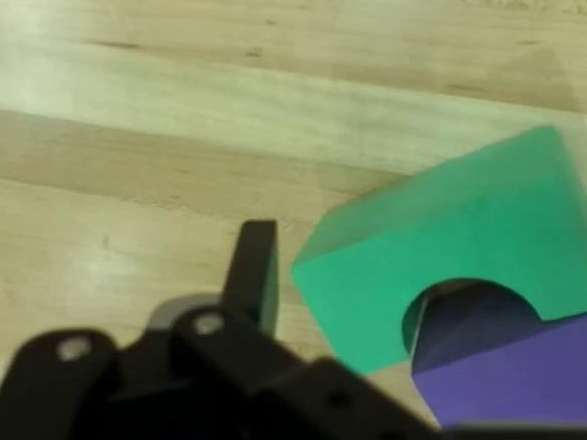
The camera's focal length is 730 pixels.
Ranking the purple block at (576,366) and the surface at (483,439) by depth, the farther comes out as the purple block at (576,366).
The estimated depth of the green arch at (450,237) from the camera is 17.9 centimeters.
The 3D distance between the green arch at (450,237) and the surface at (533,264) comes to 2.1 centimeters.
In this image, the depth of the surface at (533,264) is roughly 17.5 centimeters.
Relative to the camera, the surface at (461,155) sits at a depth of 20.8 centimeters.
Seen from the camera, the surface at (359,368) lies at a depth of 20.4 centimeters.
